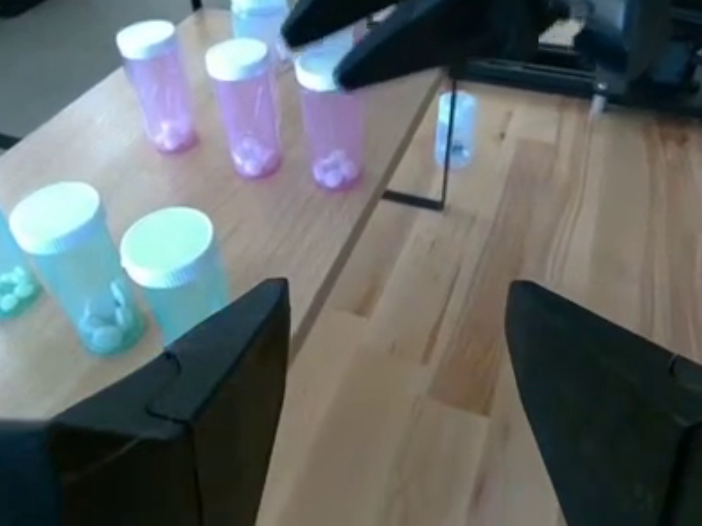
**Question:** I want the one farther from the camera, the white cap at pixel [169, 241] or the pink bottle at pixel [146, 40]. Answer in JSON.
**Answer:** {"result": "pink bottle"}

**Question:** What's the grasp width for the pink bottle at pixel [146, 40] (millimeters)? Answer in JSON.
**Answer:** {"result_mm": 23}

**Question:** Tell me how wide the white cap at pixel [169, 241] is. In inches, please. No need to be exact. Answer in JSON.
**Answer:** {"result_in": 1}

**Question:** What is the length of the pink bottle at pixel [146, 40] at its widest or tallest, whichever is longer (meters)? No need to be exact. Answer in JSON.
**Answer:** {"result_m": 0.06}

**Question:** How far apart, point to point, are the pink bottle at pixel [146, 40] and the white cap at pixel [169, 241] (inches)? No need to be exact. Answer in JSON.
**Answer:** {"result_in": 5}

